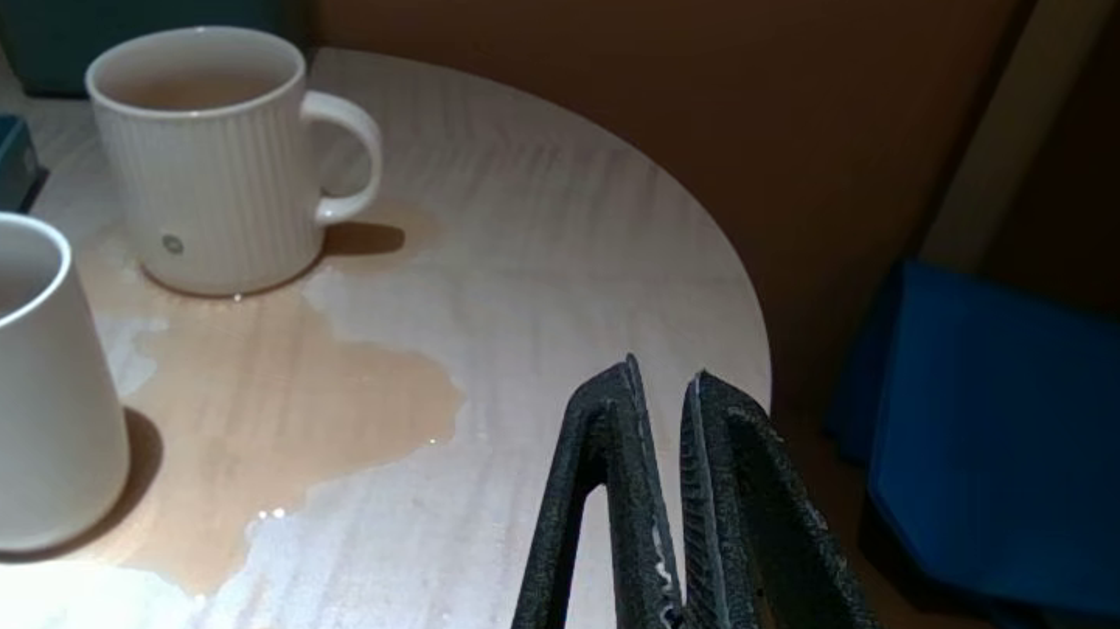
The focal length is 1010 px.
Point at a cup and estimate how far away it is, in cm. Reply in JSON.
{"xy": [212, 163], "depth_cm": 42.4}
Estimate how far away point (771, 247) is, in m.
0.83
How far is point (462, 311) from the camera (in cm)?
46.9
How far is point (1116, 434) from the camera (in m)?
0.68
